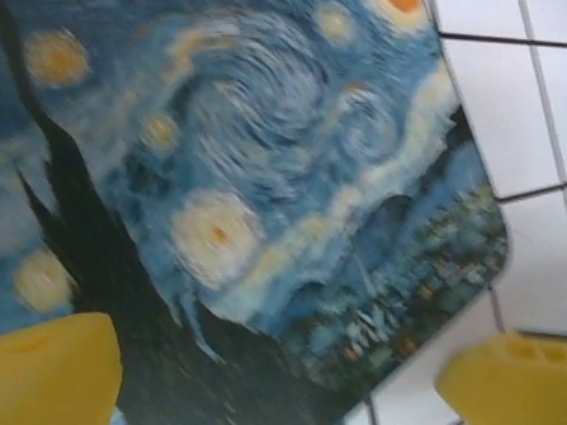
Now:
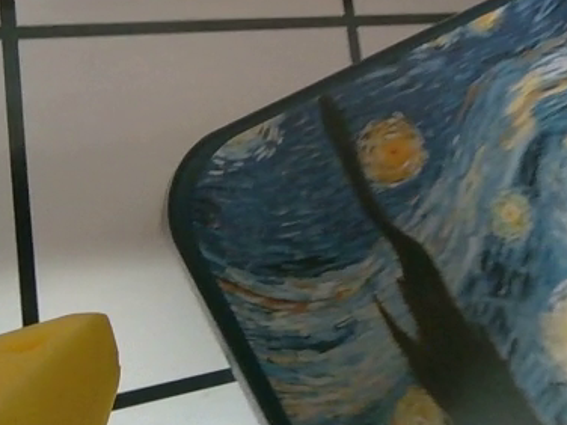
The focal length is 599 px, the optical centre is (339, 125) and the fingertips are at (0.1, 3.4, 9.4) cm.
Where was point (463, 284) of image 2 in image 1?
[106, 176]
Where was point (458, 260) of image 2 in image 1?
[105, 157]
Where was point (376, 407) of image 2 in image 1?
[3, 262]
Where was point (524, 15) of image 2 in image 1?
out of view
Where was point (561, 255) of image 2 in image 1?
[199, 170]
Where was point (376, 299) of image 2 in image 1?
[20, 173]
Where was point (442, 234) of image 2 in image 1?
[94, 133]
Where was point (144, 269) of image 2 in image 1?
out of view
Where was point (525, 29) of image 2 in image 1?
out of view
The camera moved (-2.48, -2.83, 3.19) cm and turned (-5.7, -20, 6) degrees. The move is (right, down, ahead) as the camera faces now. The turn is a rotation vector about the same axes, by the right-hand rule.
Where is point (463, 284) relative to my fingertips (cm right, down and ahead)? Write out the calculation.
Match in image 1: (106, 176)
Lens distortion: small
Without the rotation = (106, 176) rotated by (5.7, 20, -6) degrees = (329, 126)
Shift in y = 126 - 284 = -158 px
Pixels from centre = 126 - 125 = 1 px
Depth = (focal length * move down - pixels from centre * move ahead) / shift = (599 * (-2.83) - 1 * 3.19) / (-158) = (-1695.17 - 3.19) / (-158) = -1698.36 / (-158) = 10.7 cm
Right of the camera = (x - centre x) * depth / focal length = (463 - 339) * 10.7 / 599 = 2.2 cm
Down from the camera = (y - centre y) * depth / focal length = (284 - 125) * 10.7 / 599 = 2.8 cm
From the fingertips = (right, down, depth) - fingertips = (2.2, 2.8, 10.7) - (0.1, 3.4, 9.4) = (2.1, -0.6, 1.3) cm
Between the fingers? no
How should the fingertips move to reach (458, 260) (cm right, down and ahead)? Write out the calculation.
Match in image 1: (105, 157)
Lens distortion: small
Without the rotation = (105, 157) rotated by (5.7, 20, -6) degrees = (326, 109)
Shift in y = 109 - 260 = -151 px
Pixels from centre = 109 - 125 = -16 px
Depth = (focal length * move down - pixels from centre * move ahead) / shift = (599 * (-2.83) - (-16) * 3.19) / (-151) = (-1695.17 - (-51.04)) / (-151) = -1644.13 / (-151) = 10.9 cm
Right of the camera = (x - centre x) * depth / focal length = (458 - 339) * 10.9 / 599 = 2.2 cm
Down from the camera = (y - centre y) * depth / focal length = (260 - 125) * 10.9 / 599 = 2.5 cm
From the fingertips = (right, down, depth) - fingertips = (2.2, 2.5, 10.9) - (0.1, 3.4, 9.4) = (2.1, -0.9, 1.5) cm
Between the fingers? no
